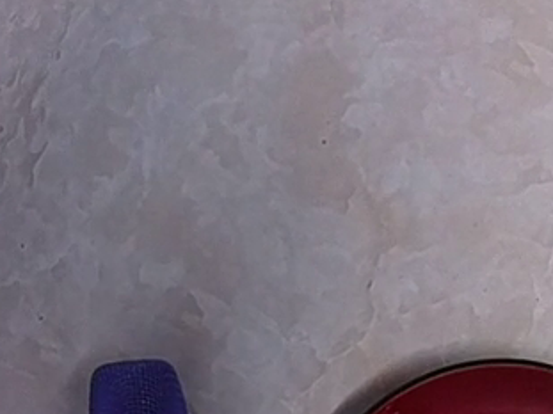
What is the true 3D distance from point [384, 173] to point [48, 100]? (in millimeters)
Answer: 201 mm
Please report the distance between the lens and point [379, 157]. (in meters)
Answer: 0.296 m
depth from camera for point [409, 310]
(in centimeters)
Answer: 27.8 cm
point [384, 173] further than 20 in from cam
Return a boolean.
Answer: False
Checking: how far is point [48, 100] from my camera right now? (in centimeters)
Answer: 35.3 cm
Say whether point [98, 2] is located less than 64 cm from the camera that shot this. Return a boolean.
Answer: True
